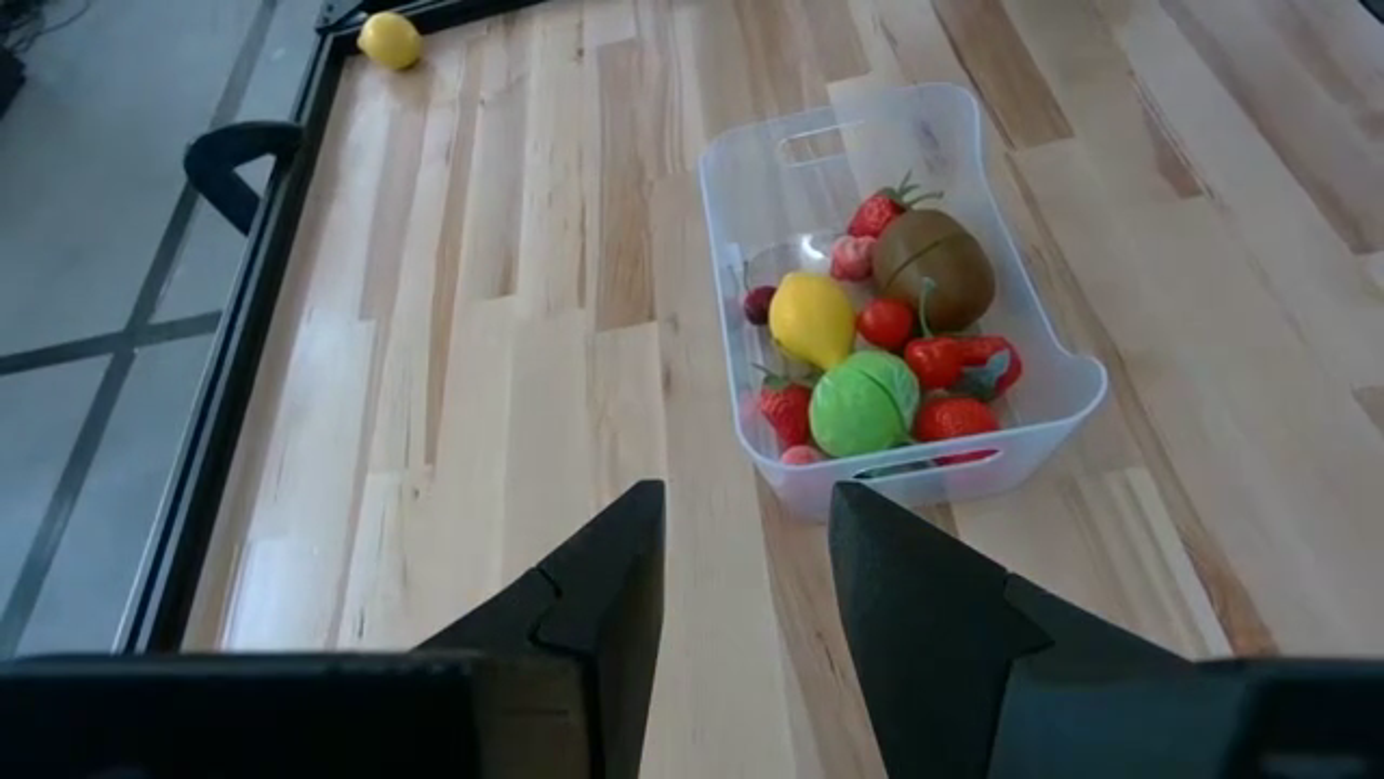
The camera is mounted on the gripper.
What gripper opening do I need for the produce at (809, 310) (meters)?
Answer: 0.040 meters
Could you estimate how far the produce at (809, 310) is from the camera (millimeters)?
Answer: 342 millimeters
